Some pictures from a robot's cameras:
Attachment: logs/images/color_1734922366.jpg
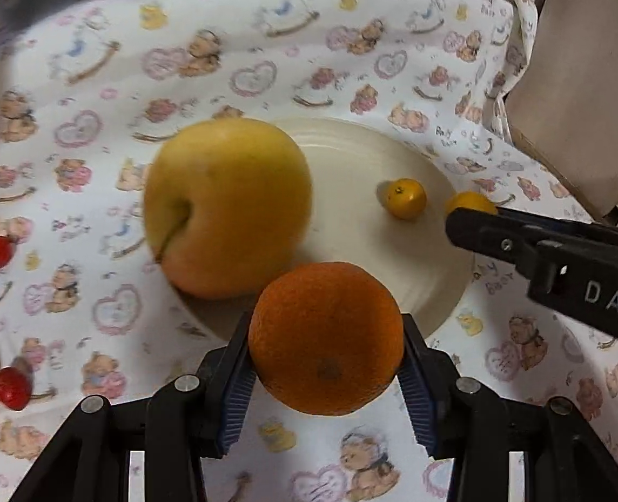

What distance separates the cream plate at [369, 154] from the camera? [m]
Approx. 0.247 m.
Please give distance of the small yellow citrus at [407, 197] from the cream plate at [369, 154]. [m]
Approx. 0.058 m.
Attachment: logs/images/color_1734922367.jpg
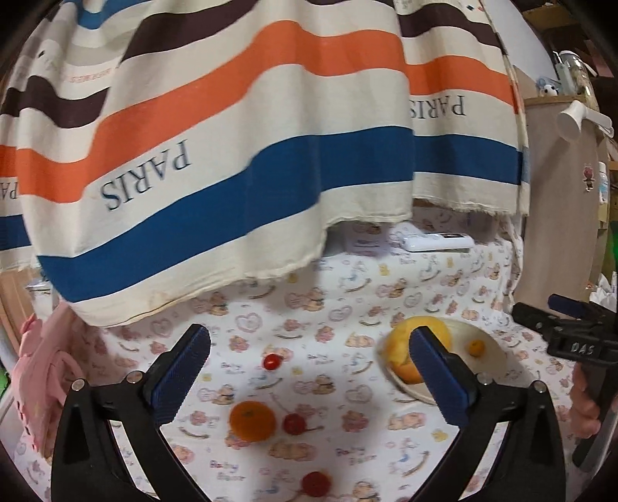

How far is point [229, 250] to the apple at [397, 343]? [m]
Approx. 0.223 m.
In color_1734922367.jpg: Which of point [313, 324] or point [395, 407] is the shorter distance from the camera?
Point [395, 407].
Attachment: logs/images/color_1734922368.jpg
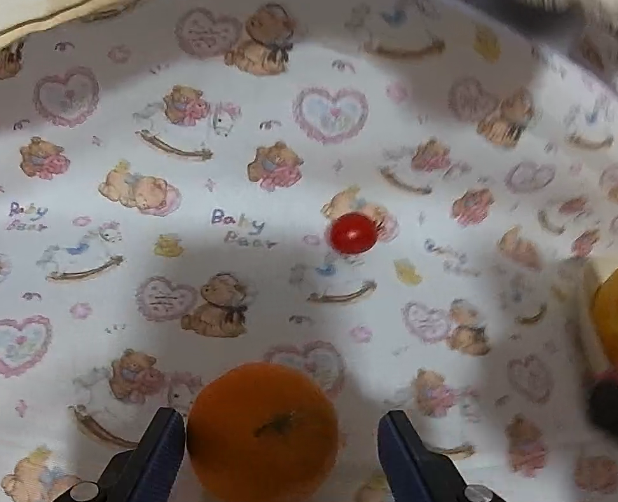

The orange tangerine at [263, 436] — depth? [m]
Approx. 0.091 m.
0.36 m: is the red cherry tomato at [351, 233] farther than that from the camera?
Nope.
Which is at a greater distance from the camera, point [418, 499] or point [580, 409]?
Point [580, 409].
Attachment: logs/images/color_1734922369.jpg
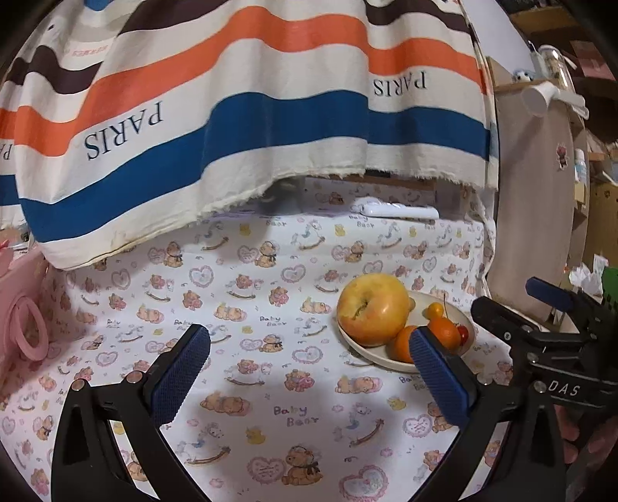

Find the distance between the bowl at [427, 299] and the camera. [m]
Approx. 0.352 m.
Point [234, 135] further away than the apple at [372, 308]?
Nope.
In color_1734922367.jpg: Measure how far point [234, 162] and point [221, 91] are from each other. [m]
Approx. 0.089 m.
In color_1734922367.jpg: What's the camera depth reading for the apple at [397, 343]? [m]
Approx. 0.260 m.
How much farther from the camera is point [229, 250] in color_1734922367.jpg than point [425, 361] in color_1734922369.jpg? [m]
0.158 m.
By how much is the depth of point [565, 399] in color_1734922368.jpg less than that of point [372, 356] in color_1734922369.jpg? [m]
0.042 m.
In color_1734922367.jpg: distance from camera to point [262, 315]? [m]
Approx. 0.315 m.
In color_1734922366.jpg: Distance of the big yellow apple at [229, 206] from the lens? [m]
Approx. 0.127 m.
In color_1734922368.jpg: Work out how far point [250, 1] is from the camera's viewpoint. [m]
Approx. 0.144 m.
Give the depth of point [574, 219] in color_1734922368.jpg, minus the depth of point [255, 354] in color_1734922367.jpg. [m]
-0.080 m.
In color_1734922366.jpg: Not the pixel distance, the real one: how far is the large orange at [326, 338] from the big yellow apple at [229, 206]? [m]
Approx. 0.066 m.
